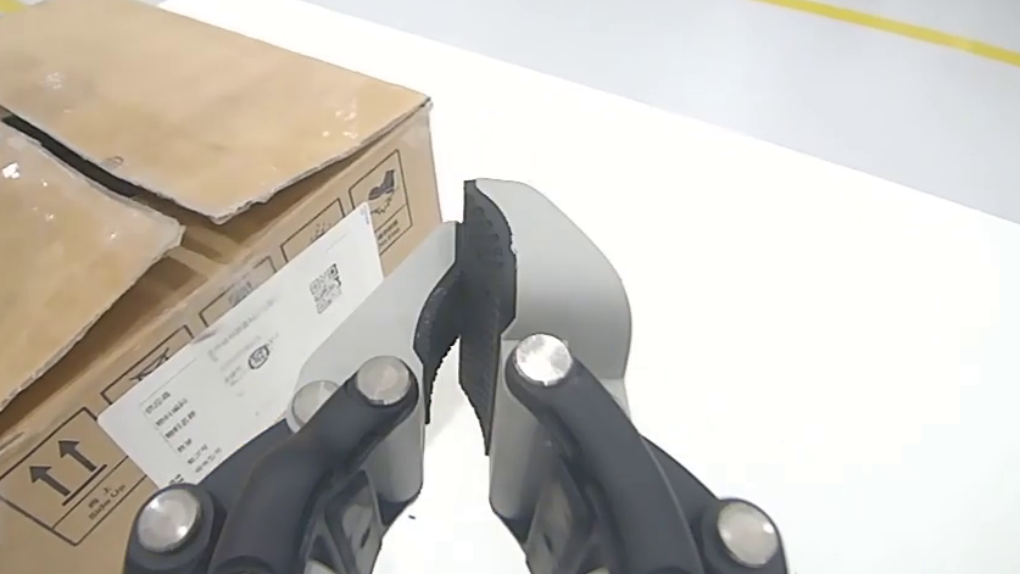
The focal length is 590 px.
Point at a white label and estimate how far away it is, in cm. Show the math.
Location: (229, 384)
Edges: (134, 461), (379, 262)
Size in the image = √((379 − 134)² + (461 − 262)²) = 316 px
Actual size ≈ 12.5 cm
Distance = focal length × actual size ÷ size in the image = 590 × 12.5 ÷ 316 = 23.3 cm
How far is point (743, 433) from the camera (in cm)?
31.5
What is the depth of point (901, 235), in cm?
40.2
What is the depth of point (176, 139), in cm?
24.6
